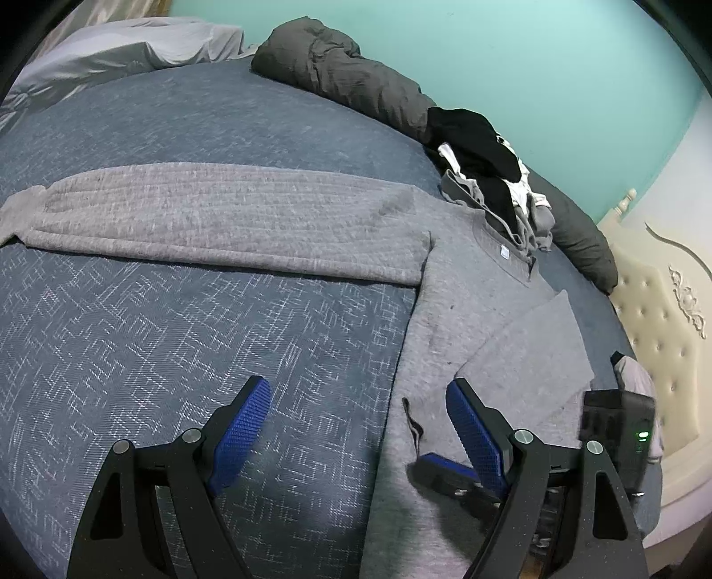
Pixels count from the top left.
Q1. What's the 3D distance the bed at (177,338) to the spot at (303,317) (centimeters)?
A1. 9.3cm

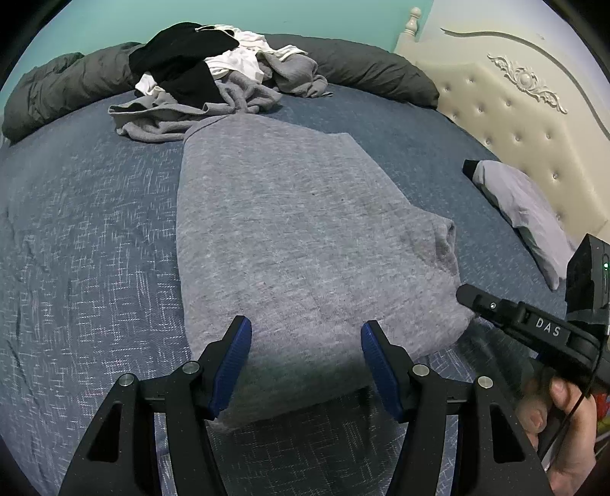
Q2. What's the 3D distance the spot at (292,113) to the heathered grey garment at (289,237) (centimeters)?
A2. 37.2cm

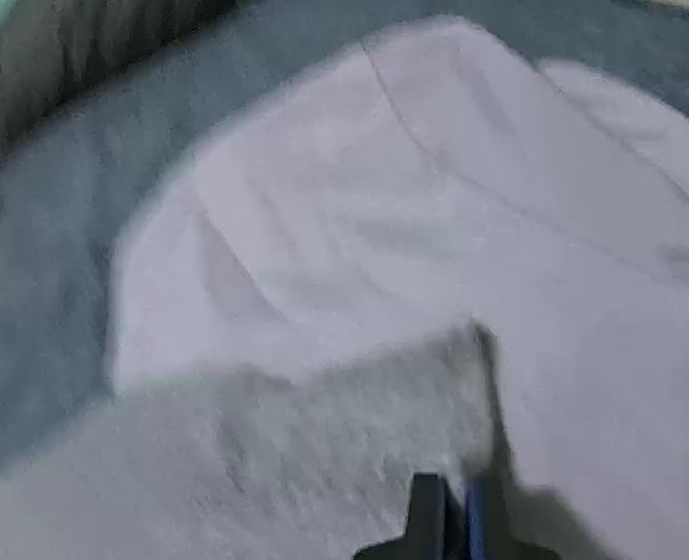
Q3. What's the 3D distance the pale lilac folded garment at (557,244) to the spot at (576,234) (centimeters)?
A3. 0.7cm

